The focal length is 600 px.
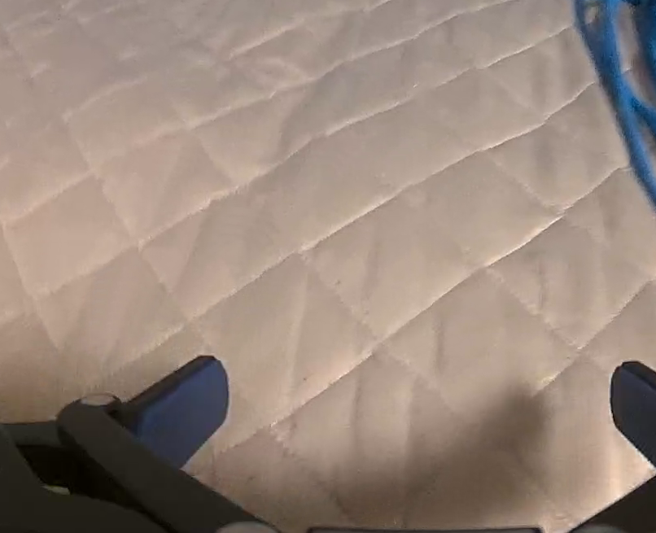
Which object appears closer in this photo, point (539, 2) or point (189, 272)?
point (189, 272)

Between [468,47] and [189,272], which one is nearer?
[189,272]

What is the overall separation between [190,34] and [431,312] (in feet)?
0.721

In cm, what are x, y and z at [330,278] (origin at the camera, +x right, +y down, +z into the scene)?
(0.1, 0.4, 21.4)

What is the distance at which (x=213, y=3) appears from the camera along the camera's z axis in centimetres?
34.6

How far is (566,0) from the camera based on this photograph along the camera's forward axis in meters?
0.341

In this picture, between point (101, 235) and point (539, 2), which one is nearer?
point (101, 235)

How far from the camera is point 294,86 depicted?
0.285 metres

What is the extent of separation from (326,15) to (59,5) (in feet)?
0.655

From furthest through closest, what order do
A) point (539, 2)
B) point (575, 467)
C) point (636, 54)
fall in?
1. point (539, 2)
2. point (636, 54)
3. point (575, 467)

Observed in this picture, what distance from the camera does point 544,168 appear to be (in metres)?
0.245

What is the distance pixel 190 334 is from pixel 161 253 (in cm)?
3.8

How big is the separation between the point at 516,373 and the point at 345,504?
0.224ft

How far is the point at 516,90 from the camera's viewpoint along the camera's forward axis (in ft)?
0.919

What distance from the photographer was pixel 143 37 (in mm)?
327

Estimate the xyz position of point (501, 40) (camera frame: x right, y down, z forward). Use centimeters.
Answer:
(9.3, -12.4, 30.9)

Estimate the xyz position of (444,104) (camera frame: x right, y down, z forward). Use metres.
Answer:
(0.053, -0.075, 0.272)

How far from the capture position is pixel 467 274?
0.697 feet

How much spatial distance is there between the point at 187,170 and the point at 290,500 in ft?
0.467

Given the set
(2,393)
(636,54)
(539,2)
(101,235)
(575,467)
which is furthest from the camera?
(539,2)

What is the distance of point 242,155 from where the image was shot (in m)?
0.255

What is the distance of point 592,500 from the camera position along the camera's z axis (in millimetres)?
159

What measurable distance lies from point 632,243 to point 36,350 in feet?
0.746
